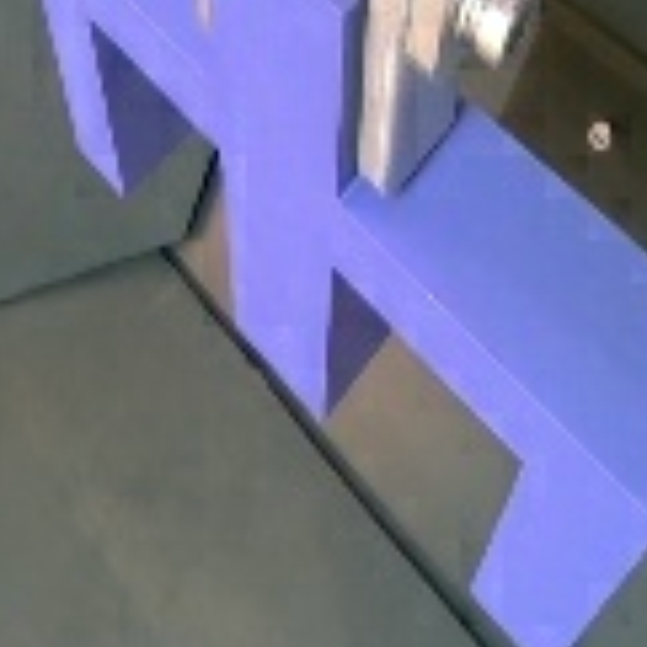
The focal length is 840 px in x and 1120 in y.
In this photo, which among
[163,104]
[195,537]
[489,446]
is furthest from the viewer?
[195,537]

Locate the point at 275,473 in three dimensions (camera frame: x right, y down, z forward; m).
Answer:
(-0.029, 0.065, 0.493)

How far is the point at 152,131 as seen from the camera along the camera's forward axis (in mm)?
219

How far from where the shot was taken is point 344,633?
1.509 feet

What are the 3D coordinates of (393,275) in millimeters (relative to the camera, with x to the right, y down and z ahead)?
(12, -6, 143)

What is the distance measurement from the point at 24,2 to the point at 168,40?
0.341m

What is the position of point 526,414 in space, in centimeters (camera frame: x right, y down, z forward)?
(3.2, 1.1, 13.6)

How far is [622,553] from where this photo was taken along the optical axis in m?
0.137

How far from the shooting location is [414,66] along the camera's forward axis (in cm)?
12.4

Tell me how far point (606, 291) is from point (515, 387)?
20mm

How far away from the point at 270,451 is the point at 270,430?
0.010 m

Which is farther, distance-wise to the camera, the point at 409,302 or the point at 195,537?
the point at 195,537

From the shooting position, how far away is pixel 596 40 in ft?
1.253

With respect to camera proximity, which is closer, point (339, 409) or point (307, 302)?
point (307, 302)

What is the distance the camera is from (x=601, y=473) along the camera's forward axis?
0.426ft

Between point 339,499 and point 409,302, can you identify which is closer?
point 409,302

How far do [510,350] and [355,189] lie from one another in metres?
0.033

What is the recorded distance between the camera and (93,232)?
52.6 cm

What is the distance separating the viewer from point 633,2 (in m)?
0.381

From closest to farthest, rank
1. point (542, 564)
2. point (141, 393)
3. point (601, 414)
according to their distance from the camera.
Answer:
point (601, 414) < point (542, 564) < point (141, 393)

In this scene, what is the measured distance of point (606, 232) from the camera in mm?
142

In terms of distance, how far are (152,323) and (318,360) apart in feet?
1.195

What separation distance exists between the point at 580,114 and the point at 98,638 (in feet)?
1.072
